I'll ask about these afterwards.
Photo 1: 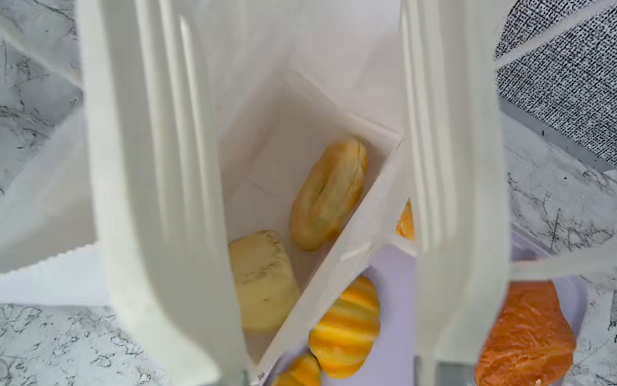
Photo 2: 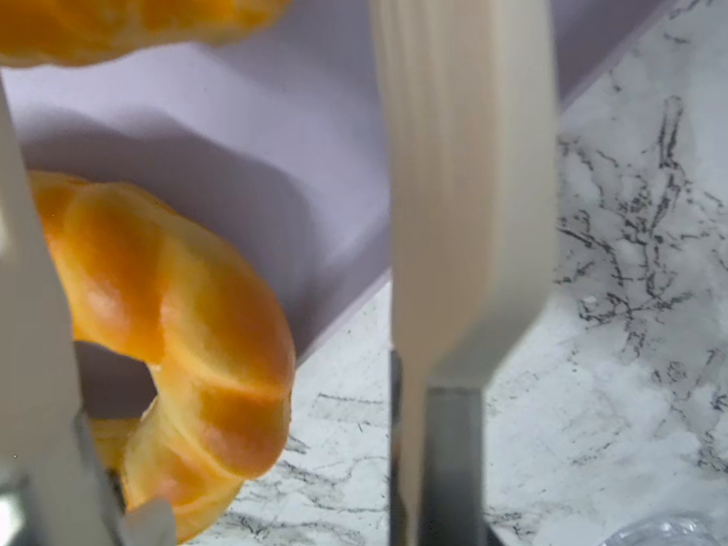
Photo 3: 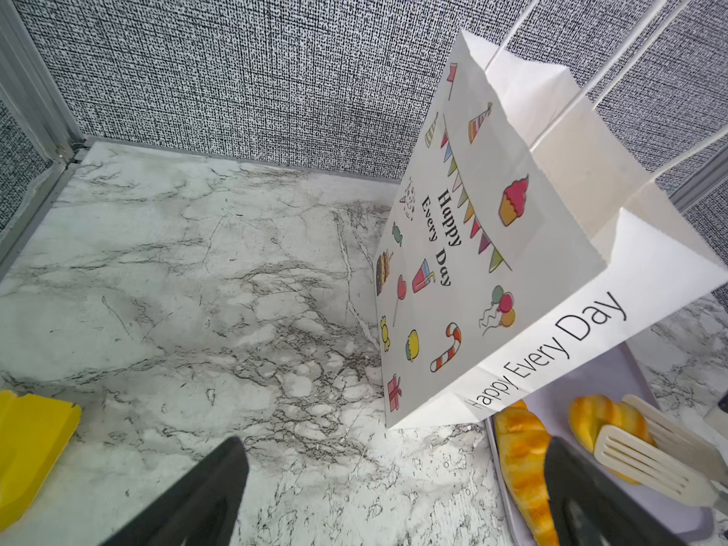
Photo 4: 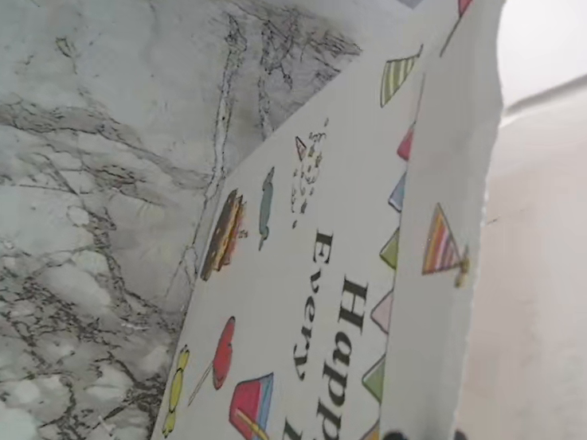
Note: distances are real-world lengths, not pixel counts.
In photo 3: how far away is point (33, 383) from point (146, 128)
Just about 36 cm.
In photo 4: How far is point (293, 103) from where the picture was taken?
Looks like 38 cm.
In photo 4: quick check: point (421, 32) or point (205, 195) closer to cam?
Looks like point (421, 32).
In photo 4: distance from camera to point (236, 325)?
23 cm.
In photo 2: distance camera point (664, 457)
It's roughly 27 cm from the lens.
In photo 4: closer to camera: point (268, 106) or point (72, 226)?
Point (72, 226), by the look of it.
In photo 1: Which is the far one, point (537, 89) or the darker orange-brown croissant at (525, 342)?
That's point (537, 89).
